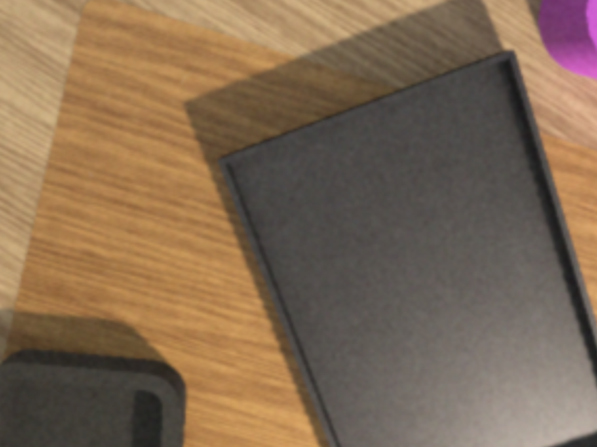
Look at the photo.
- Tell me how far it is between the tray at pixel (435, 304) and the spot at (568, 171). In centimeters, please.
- About 8.2 cm.
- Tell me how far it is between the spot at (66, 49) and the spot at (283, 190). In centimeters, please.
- About 10.9 cm.
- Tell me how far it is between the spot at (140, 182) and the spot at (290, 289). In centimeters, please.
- About 8.1 cm.
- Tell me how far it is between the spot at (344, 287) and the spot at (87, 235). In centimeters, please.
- About 11.7 cm.
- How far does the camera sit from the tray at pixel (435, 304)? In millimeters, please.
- It's roughly 374 mm from the lens.
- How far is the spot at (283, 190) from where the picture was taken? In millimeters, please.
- Maybe 367 mm.
